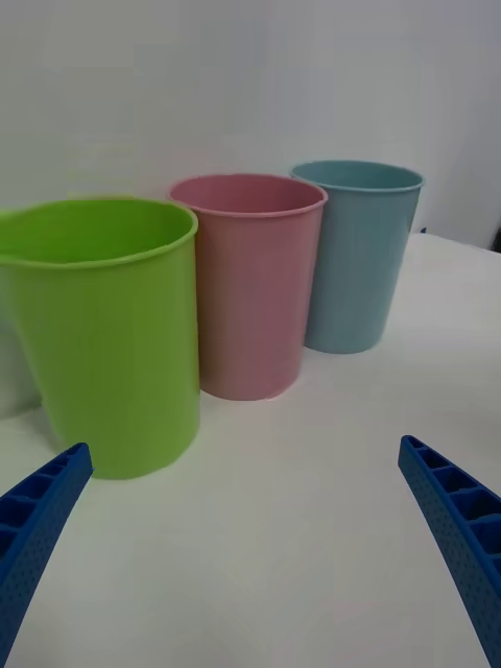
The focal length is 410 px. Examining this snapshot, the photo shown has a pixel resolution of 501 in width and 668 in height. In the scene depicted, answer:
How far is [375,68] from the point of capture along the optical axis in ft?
1.993

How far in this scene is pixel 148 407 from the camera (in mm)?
356

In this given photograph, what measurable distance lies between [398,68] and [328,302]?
0.422 metres

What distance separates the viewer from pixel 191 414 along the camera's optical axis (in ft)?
1.353

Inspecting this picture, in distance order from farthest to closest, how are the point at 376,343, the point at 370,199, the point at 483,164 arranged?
the point at 483,164, the point at 376,343, the point at 370,199

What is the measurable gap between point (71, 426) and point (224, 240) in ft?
0.707

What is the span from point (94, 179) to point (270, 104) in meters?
0.247

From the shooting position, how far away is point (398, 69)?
2.113 ft

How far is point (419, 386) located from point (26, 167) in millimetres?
480

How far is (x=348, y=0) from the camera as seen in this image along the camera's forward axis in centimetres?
51.7

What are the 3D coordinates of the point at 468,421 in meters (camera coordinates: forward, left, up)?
(0.450, -0.242, -0.094)

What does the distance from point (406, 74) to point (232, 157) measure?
382mm

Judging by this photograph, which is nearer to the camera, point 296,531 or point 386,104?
point 296,531

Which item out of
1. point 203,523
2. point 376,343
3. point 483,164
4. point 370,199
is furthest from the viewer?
point 483,164

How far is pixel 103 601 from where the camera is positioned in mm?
299

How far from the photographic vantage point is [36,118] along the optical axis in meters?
0.348

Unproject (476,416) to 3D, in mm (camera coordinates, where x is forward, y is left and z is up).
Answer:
(454, -254, -90)

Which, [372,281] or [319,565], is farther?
[372,281]

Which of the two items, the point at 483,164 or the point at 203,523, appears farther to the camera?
the point at 483,164

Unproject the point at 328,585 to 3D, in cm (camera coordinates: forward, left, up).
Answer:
(30.5, -5.9, -18.6)

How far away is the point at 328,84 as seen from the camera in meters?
0.557

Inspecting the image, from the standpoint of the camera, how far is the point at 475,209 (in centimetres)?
113.6

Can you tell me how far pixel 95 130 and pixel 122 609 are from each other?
40.5 centimetres
